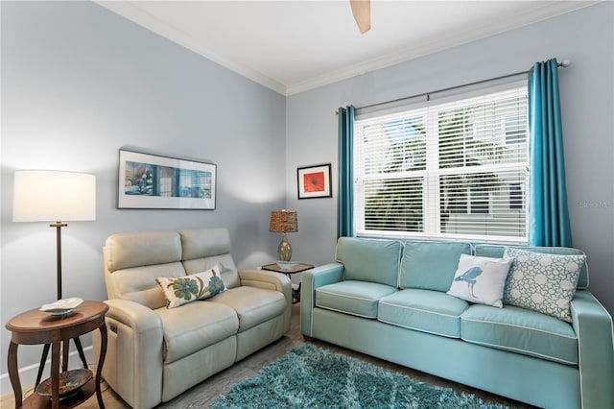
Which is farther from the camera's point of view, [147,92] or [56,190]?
[147,92]

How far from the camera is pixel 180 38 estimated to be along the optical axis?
3018mm

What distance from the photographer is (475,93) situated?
2.97 meters

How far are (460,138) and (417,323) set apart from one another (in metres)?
1.86

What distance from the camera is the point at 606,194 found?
7.91 feet

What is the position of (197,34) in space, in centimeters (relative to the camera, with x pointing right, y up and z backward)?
(-106, 164, -302)

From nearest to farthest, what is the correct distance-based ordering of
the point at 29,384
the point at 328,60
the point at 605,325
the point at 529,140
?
the point at 605,325
the point at 29,384
the point at 529,140
the point at 328,60

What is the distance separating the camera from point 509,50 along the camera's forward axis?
2.80 m

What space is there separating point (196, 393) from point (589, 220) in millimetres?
3176

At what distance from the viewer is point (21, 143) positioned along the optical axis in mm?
2074

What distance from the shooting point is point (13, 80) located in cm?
205

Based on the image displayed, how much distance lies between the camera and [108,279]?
228 cm

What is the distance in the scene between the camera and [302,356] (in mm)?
2463

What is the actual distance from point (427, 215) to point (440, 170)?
48 cm

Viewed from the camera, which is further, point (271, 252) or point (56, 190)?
point (271, 252)

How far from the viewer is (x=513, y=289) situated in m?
2.19

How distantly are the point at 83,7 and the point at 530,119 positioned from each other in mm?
3663

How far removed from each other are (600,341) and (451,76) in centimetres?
247

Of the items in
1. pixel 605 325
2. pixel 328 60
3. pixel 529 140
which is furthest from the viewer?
pixel 328 60

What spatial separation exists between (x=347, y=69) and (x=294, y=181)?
5.05 feet

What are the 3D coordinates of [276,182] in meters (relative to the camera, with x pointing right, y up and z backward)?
(-0.40, 0.29, -4.18)

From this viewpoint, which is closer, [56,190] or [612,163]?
[56,190]

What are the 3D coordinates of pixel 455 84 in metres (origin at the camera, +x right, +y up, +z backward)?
(1.46, 1.18, -3.08)
